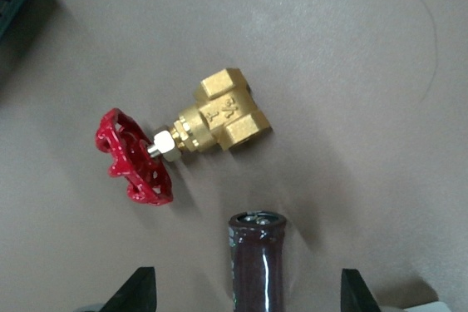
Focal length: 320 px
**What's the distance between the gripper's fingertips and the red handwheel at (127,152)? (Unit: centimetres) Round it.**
9 centimetres

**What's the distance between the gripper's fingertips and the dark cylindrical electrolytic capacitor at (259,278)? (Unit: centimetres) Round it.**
1 centimetre

